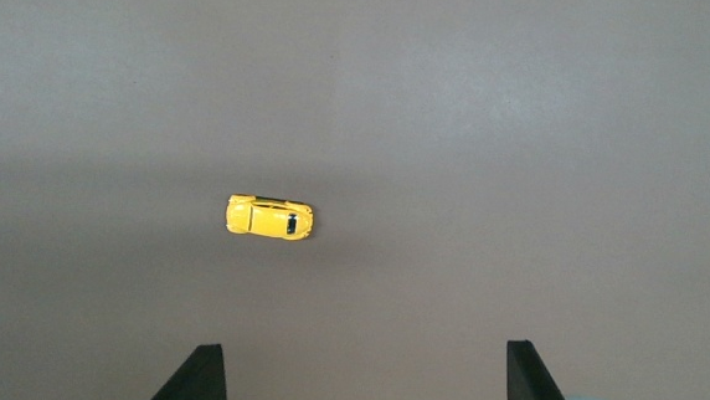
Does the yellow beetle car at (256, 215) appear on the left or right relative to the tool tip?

left

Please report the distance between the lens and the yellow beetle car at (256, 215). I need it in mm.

567 mm

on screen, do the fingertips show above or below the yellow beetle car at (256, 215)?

below

